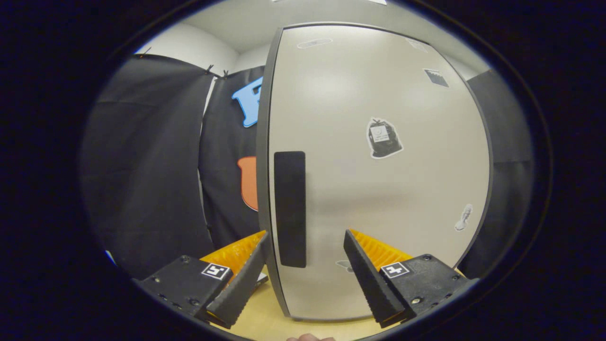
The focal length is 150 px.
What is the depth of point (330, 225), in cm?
17.0
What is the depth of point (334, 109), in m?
0.166
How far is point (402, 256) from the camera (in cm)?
7.3
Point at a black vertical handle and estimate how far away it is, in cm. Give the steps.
Pixel: (289, 209)
Endpoints: (275, 209), (306, 209)
Span in pixels = 306 - 275 = 31 px
Actual span ≈ 3.3 cm
Distance = focal length · actual span / span in pixels = 150 · 3.3 / 31 = 16.0 cm
